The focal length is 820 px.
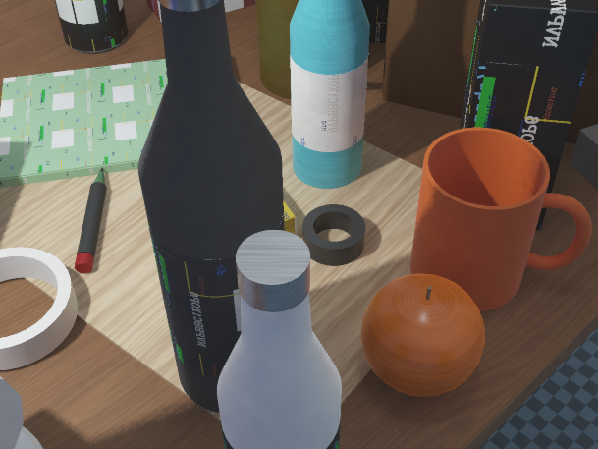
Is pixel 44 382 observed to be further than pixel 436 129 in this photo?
No

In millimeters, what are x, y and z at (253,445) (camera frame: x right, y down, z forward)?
(-21, 102, 381)

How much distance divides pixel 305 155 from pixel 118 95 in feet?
0.69

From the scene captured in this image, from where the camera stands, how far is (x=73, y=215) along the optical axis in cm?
67.4

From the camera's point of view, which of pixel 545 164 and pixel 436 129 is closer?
pixel 545 164

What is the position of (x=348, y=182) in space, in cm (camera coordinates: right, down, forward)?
(4.1, -3.6, 69.5)

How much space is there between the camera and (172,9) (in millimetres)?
357

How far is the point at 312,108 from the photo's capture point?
0.64 m

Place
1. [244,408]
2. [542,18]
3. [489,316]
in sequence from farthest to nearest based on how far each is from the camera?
[489,316], [542,18], [244,408]

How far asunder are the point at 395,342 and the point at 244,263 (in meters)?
0.20

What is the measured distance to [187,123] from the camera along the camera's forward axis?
393 mm

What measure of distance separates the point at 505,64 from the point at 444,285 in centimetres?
15.6

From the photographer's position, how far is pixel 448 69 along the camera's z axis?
73.2 centimetres

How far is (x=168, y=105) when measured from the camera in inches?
15.61

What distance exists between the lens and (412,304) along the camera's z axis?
51.1cm

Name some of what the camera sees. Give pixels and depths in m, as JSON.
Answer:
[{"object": "marker", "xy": [91, 225], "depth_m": 0.647}, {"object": "book", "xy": [77, 122], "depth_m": 0.745}, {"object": "box", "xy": [530, 67], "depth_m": 0.552}]

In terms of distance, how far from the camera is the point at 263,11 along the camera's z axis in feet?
2.42

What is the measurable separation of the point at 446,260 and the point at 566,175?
197 mm
